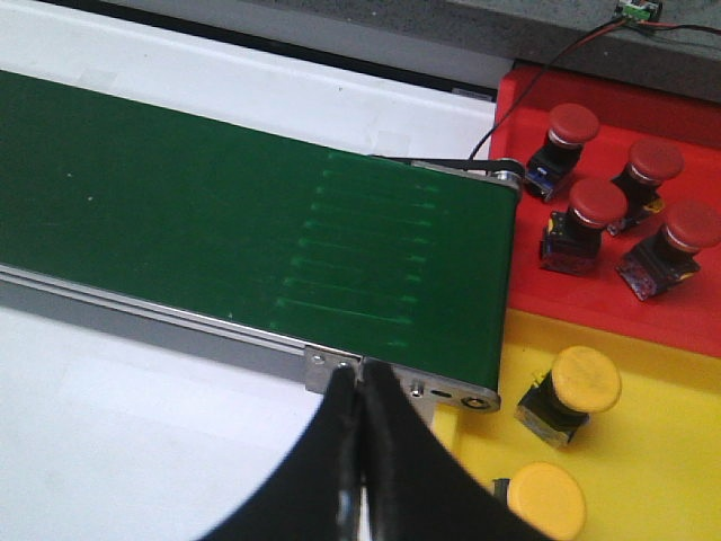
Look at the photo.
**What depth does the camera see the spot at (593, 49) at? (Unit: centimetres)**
About 45 centimetres.

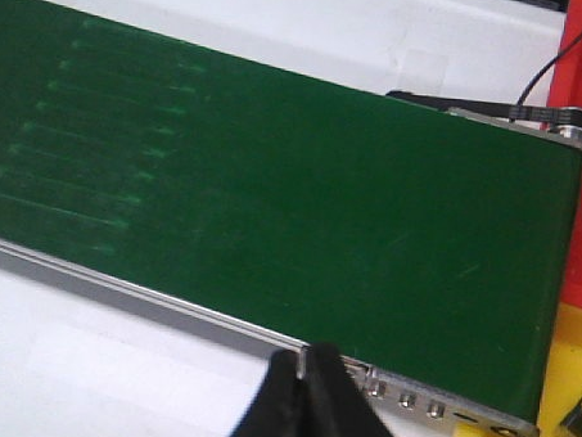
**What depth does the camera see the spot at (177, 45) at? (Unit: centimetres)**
About 37 centimetres.

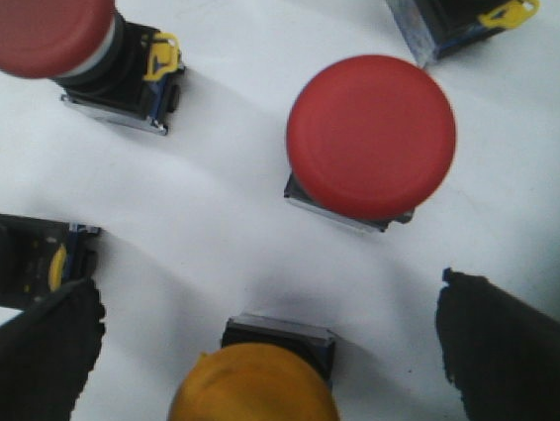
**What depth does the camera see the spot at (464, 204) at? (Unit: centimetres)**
About 18 centimetres.

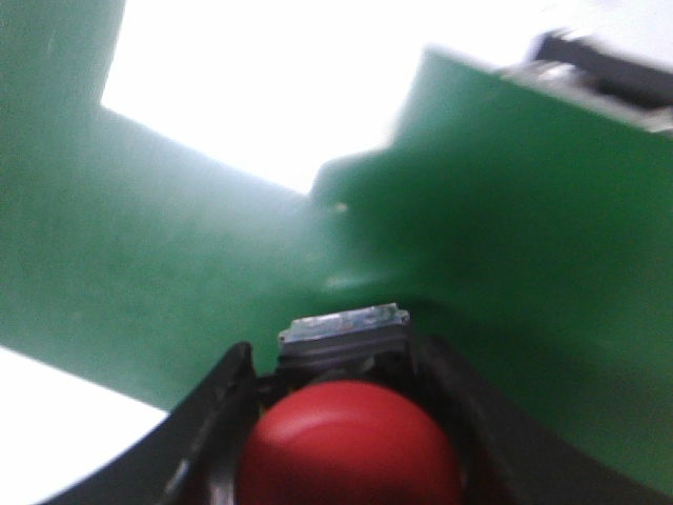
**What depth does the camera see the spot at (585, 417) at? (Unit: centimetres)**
About 18 centimetres.

